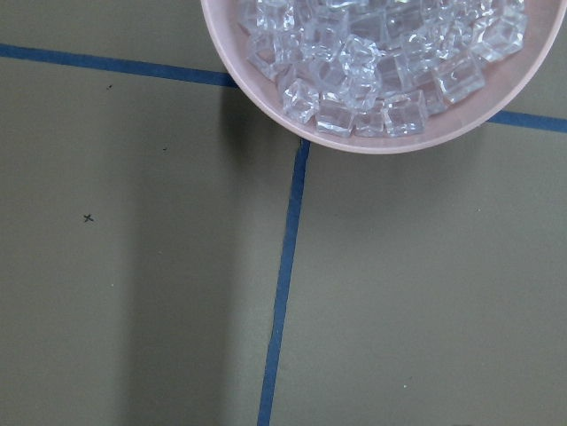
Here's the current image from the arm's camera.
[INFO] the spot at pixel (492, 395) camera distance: 13.4 inches
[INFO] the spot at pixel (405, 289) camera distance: 13.2 inches
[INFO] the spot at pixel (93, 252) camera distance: 13.4 inches
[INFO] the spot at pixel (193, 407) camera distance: 13.8 inches
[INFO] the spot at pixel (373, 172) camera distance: 12.8 inches
